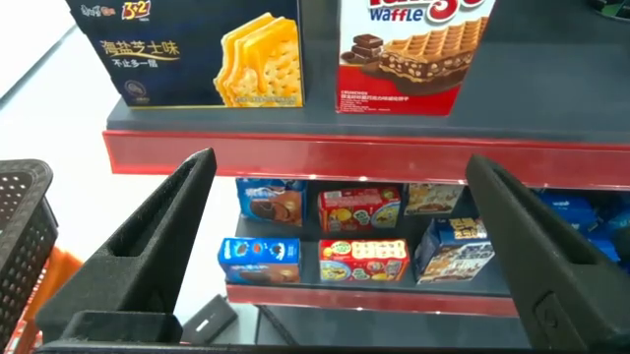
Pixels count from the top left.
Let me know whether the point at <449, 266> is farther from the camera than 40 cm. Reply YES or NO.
YES
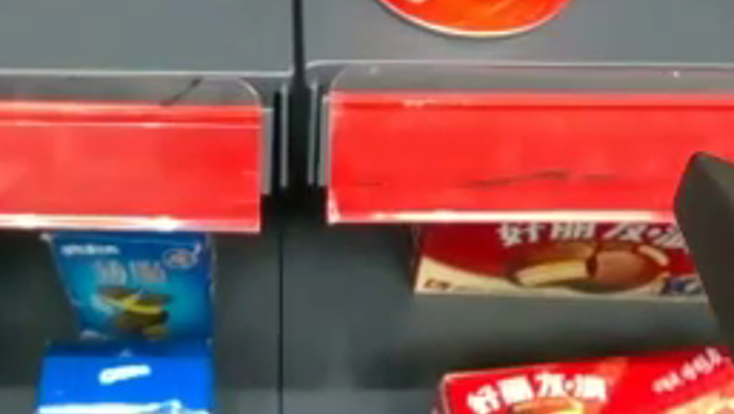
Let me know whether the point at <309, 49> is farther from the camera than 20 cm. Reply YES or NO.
YES
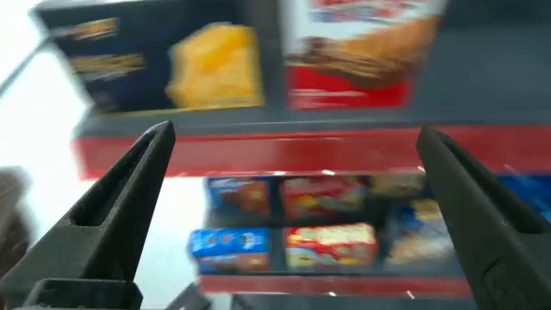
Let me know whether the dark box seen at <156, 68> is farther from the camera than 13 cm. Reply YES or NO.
YES
